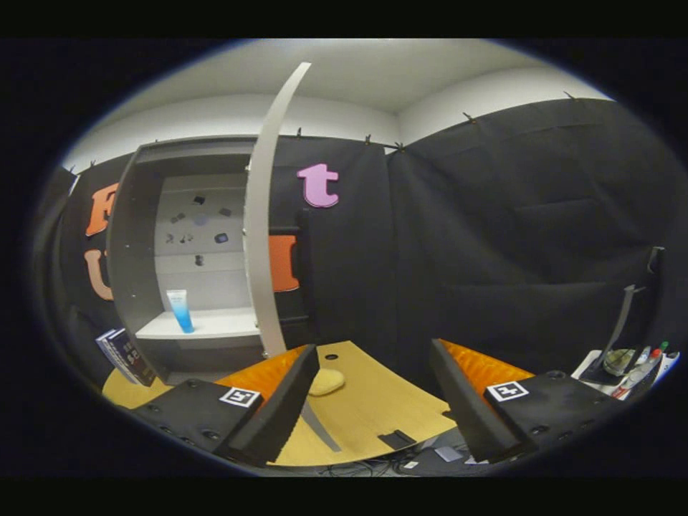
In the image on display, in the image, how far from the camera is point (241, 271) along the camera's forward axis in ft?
2.753

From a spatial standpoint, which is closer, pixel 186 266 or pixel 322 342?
pixel 186 266

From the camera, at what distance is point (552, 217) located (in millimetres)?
676

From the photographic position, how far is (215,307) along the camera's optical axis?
785mm

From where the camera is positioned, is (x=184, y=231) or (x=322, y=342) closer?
(x=184, y=231)

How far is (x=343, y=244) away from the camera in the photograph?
1.259m

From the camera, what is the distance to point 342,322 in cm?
123.1

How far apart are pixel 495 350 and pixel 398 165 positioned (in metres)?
1.339

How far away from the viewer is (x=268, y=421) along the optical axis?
0.064 m

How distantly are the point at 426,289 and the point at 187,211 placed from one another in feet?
4.041

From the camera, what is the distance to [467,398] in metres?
0.070

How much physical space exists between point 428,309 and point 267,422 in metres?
1.252

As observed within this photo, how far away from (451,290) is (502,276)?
28.4 centimetres

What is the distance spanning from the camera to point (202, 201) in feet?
2.507

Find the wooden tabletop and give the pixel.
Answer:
(373, 408)

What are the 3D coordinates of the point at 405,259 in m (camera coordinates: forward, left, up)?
(1.316, -0.350, -0.006)

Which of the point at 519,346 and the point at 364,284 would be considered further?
the point at 364,284

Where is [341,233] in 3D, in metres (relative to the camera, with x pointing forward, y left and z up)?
(1.256, 0.015, 0.148)
